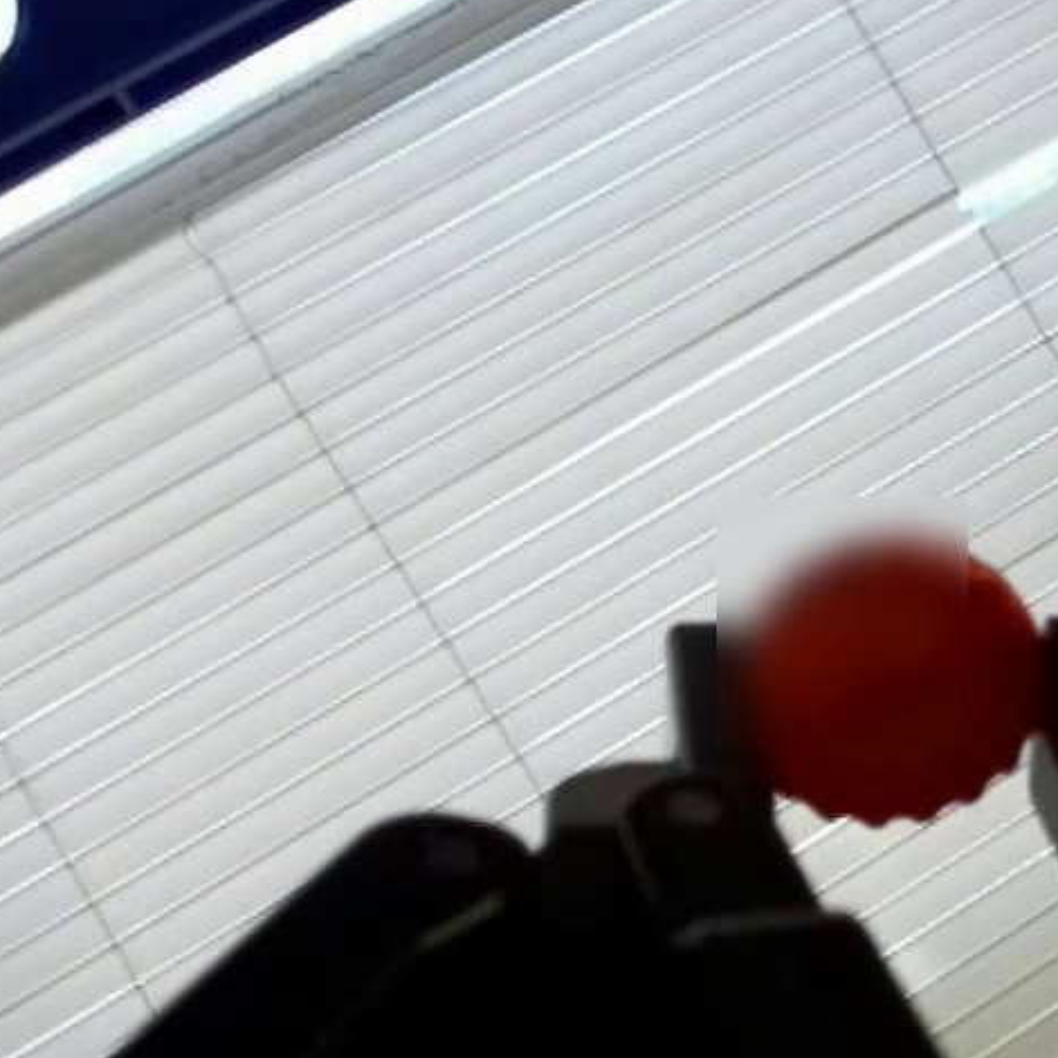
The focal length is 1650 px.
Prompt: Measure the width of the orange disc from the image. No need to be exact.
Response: 3 cm

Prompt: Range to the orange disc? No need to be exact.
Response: 15 cm

